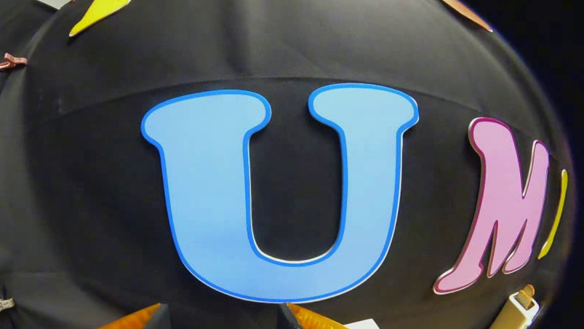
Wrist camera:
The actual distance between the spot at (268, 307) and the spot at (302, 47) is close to 404 millimeters.
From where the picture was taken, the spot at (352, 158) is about 263 millimeters away.
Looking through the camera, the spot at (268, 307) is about 279 millimeters away.
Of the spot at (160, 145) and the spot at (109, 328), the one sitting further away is the spot at (160, 145).
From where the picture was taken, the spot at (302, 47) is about 264 millimeters away.
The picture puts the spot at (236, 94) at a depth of 262 millimeters.
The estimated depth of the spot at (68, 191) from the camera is 266 millimeters.
